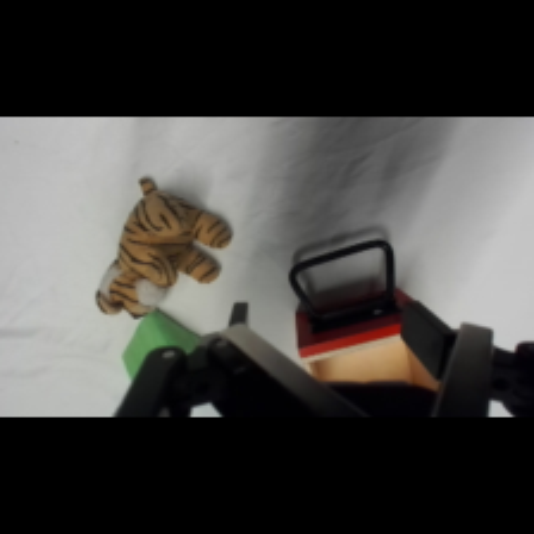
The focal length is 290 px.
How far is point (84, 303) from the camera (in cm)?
33.3
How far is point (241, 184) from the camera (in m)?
0.289
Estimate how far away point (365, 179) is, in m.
0.286
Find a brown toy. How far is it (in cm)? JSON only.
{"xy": [160, 234], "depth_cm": 23.2}
